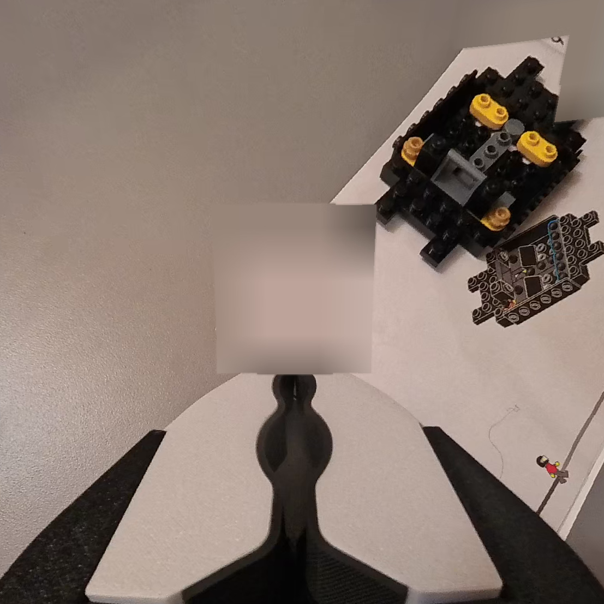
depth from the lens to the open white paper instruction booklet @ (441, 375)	15.0 centimeters
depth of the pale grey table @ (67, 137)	18.0 centimeters
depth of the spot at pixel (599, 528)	13.0 centimeters
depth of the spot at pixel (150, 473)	8.0 centimeters
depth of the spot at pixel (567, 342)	15.9 centimeters
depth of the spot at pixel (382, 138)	19.3 centimeters
